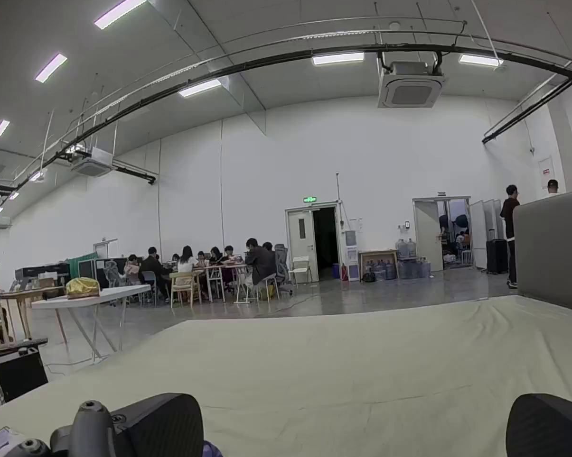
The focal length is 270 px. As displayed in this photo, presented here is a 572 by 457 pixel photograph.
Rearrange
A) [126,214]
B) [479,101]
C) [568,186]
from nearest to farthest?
[568,186] → [479,101] → [126,214]

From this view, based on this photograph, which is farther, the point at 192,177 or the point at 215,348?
the point at 192,177

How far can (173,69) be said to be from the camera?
5.41 meters

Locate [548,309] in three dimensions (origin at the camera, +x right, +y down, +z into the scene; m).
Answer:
(1.090, 0.317, 0.720)

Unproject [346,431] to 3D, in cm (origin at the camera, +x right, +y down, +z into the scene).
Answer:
(9.3, 37.2, 39.2)

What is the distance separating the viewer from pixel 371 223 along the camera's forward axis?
699.2 cm

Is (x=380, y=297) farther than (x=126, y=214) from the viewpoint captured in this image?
No

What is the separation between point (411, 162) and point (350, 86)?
276.2cm

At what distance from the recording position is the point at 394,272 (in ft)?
20.24

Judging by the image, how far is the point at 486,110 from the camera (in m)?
6.30

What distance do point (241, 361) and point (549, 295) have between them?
53.84 inches

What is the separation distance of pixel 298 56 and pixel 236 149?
4.84 metres

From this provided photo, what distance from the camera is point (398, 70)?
11.260 feet

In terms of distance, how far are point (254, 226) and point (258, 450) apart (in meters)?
7.47

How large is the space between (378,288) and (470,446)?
539.4 centimetres

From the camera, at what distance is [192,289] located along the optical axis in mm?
5272

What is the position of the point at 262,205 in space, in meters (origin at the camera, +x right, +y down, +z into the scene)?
(-0.675, -0.673, 7.781)

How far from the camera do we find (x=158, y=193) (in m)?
8.73

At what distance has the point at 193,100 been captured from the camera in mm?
7058

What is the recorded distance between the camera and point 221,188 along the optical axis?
26.691ft

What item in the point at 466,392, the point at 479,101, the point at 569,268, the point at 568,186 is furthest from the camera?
the point at 479,101

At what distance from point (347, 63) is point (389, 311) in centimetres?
647.2

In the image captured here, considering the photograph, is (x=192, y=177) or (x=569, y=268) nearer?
(x=569, y=268)
